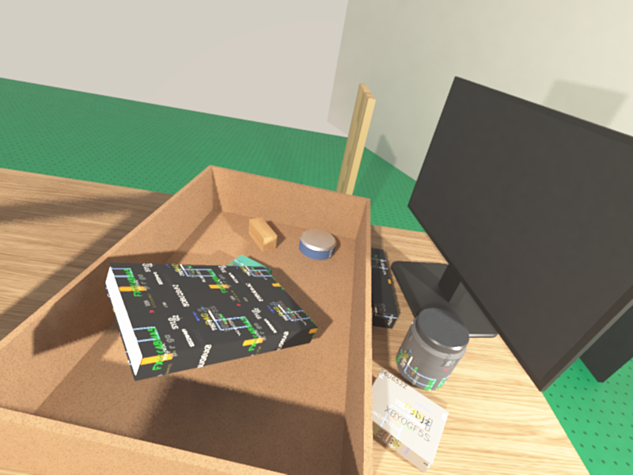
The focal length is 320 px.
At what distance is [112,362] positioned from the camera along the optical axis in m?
0.46

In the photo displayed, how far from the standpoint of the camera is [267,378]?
47.5 centimetres

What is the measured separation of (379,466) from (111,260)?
1.536 ft

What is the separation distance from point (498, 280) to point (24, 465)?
26.05 inches

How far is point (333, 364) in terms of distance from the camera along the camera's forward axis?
512 mm

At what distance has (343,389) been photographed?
1.576ft

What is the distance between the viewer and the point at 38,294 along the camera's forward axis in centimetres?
53.5

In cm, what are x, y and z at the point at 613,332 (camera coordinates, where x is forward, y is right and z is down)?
(171.7, 160.3, 51.4)

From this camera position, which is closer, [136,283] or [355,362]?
[136,283]

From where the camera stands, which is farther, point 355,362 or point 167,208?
point 167,208

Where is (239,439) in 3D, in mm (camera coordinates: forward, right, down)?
(401, -97, 255)

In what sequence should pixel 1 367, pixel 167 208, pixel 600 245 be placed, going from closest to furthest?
pixel 1 367 → pixel 600 245 → pixel 167 208

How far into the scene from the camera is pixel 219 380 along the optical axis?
1.510 ft

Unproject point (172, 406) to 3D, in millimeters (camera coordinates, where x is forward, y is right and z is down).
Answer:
(421, -191, 223)

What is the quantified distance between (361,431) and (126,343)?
26.9 cm

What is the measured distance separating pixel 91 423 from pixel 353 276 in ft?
1.62

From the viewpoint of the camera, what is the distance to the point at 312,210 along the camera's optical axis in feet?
2.62

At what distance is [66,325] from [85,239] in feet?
1.04

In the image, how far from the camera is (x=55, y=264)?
595 mm

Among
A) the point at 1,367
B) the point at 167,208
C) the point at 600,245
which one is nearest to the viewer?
the point at 1,367

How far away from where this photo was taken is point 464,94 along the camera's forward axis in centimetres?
64.6

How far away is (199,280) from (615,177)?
0.54m
